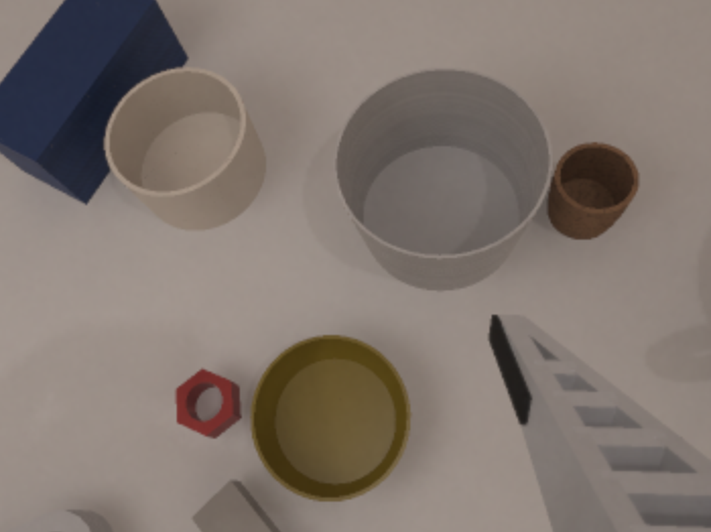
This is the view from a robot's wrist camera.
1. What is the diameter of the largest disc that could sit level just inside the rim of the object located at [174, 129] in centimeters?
About 6.5 cm.
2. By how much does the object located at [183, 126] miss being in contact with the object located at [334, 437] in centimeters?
About 7.9 cm.
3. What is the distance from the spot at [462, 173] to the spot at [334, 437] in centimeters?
About 13.8 cm.
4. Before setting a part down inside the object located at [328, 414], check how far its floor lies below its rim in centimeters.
About 1.6 cm.
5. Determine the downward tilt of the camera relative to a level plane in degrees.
About 70°.
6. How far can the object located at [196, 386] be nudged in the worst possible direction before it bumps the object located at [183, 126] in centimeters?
About 7.4 cm.
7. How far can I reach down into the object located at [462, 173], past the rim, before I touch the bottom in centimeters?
About 5.6 cm.
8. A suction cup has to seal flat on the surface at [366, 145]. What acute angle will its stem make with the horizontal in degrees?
About 5°.
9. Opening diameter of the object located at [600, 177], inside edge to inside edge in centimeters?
About 2.9 cm.
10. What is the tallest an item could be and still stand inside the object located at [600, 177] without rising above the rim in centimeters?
About 2.8 cm.
